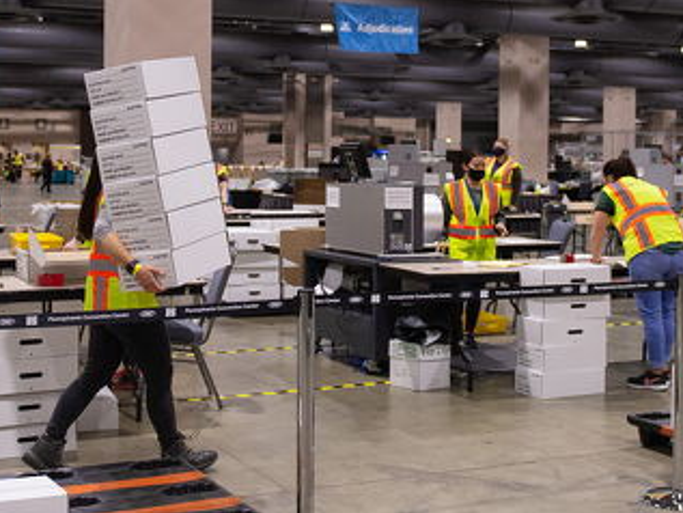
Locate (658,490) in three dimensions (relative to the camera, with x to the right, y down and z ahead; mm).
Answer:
(1486, 1088, 5336)

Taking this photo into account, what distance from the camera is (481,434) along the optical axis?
6.49 metres

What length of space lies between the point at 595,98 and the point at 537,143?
2172cm

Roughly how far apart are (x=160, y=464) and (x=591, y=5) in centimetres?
1259

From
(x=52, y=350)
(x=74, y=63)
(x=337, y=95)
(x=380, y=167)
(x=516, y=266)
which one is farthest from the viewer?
(x=337, y=95)

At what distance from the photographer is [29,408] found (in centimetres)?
607

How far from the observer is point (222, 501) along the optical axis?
15.4ft

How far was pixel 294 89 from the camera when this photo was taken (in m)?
32.4

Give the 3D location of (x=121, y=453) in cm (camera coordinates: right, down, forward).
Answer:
(-114, 102, 608)

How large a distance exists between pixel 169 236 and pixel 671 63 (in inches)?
1079

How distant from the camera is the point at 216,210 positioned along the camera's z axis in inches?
207

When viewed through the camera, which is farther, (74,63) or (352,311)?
(74,63)

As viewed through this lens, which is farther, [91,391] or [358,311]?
[358,311]

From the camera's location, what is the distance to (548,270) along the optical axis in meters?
7.58

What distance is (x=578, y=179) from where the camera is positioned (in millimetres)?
25530

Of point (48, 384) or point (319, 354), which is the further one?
point (319, 354)

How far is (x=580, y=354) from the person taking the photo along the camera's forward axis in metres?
7.60

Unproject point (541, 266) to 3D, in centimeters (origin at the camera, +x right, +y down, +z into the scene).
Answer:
(138, 6, 774)

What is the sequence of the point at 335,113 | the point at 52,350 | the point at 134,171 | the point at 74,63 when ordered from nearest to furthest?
1. the point at 134,171
2. the point at 52,350
3. the point at 74,63
4. the point at 335,113

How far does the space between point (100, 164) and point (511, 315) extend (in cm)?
614

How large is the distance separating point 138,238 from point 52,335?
1218 mm

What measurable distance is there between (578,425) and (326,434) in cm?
150

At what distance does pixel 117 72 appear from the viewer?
16.3 ft
